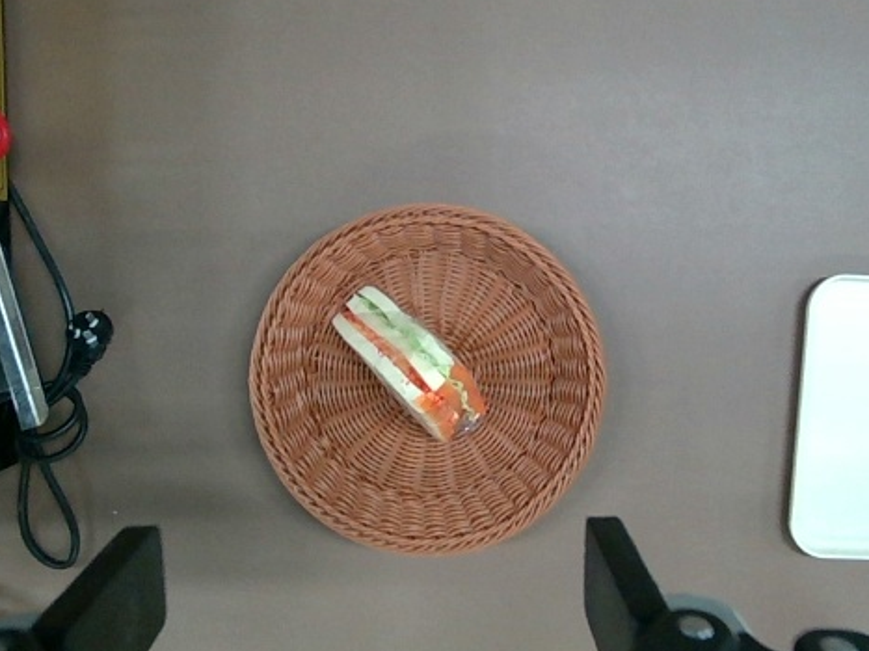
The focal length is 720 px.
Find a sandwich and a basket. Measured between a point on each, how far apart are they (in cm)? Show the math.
Sandwich: pixel (408, 363), depth ≈ 53.6 cm
Basket: pixel (313, 462), depth ≈ 61.7 cm
Offset in the image plane ≈ 12.9 cm
Depth offset = 61.7 - 53.6 = 8.1 cm
Total distance = sqrt(offset in the image plane^2 + depth offset^2) = sqrt(12.9^2 + 8.1^2) = 15.2 cm
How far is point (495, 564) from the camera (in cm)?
66.2
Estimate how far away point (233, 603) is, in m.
0.652
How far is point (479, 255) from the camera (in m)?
0.626
